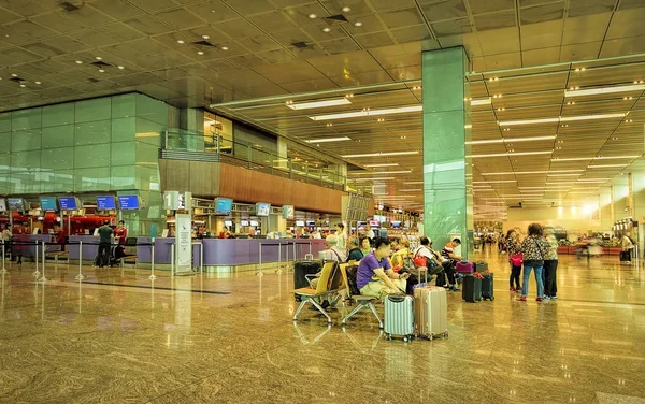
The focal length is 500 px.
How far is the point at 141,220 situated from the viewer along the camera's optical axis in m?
17.0

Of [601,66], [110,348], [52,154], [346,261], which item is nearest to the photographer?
[110,348]

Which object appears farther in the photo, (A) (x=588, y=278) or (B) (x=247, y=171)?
(B) (x=247, y=171)

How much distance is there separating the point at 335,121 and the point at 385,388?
51.7 feet

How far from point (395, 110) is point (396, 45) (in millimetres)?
5530

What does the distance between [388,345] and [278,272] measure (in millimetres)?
9968

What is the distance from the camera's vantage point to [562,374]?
14.3 ft

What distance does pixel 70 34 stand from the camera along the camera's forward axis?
11.5m

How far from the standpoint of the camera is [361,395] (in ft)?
12.3

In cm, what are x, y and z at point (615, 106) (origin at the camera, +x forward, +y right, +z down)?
(1648, 957, -311)

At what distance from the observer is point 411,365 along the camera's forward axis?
15.2 ft

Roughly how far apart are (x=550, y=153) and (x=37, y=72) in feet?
72.8

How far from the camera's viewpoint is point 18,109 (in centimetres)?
1906

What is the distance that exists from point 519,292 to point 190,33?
903cm

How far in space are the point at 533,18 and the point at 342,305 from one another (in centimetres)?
692

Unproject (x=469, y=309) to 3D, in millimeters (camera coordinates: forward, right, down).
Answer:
(8109, 2359, 1737)

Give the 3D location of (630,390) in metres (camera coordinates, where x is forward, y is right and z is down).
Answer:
(3.94, 2.41, 1.47)

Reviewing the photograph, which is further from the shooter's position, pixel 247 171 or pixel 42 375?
pixel 247 171

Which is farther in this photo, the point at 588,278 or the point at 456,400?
the point at 588,278

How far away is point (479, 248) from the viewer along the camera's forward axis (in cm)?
4462

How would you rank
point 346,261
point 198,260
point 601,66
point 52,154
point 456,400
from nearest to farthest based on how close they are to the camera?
point 456,400 → point 346,261 → point 601,66 → point 198,260 → point 52,154

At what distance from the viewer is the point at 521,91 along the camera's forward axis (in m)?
14.8

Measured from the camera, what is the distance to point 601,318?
732 centimetres
